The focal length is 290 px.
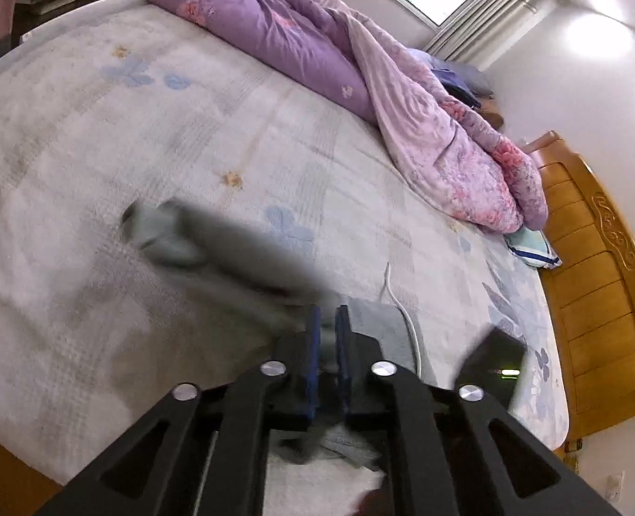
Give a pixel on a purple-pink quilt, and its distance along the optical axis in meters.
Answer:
[327, 55], 0.650 meters

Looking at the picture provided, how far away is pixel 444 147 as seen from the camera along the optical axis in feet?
2.537

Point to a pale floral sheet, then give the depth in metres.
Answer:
[142,139], 0.325 metres

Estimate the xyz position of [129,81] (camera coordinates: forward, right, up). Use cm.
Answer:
(34.0, -33.3, 29.9)

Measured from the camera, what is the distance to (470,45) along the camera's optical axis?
2.011m

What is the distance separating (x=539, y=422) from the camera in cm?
59.8

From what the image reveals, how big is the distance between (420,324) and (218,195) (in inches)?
15.52

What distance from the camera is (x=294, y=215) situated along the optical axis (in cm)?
42.9

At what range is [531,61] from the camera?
5.355 ft

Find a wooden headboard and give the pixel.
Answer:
(605,277)

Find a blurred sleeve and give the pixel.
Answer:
(216, 245)

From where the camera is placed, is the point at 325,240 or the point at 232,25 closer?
the point at 325,240

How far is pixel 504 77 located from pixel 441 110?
2.249 m

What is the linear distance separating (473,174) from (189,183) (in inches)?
31.81

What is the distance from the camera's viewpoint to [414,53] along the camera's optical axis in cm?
193.9

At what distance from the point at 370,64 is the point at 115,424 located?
0.943 m

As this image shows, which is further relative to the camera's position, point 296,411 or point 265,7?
point 265,7

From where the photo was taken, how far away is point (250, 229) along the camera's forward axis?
1.225 feet

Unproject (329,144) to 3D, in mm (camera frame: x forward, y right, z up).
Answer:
(579, 25, 245)

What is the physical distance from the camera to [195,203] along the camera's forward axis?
338 millimetres

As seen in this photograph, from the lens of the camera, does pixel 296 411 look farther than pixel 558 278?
No

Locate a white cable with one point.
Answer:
(400, 306)
